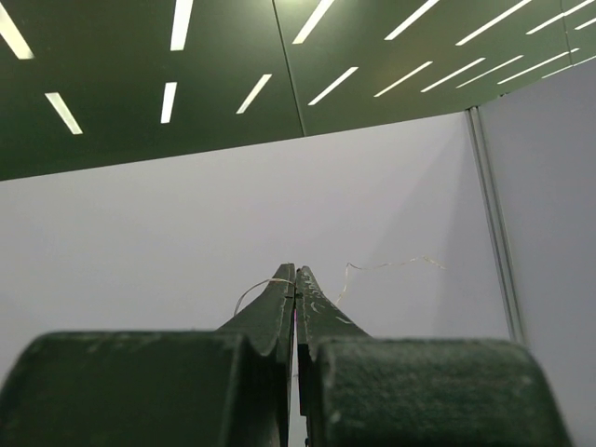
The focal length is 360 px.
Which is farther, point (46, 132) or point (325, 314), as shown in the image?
point (46, 132)

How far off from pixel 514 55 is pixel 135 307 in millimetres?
2152

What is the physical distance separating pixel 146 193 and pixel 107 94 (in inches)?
12.39

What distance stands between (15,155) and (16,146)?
19 mm

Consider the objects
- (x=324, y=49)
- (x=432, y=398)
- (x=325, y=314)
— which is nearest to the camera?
(x=432, y=398)

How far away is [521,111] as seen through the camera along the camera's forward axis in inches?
34.40

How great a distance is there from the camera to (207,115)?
37.60 inches

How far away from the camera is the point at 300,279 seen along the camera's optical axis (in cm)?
12.5

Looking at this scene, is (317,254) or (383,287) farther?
(383,287)

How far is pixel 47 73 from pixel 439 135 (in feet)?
3.072

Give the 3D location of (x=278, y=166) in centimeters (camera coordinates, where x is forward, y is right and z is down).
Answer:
(80.5, -4.5, -13.4)

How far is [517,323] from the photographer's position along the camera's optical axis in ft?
3.309

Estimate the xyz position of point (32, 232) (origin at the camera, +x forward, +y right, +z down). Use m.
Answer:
(0.637, -0.474, 0.010)

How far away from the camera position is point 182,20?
2.765ft

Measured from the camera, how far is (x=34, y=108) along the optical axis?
2.665 ft

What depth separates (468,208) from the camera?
990 millimetres

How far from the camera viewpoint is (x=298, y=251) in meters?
0.813
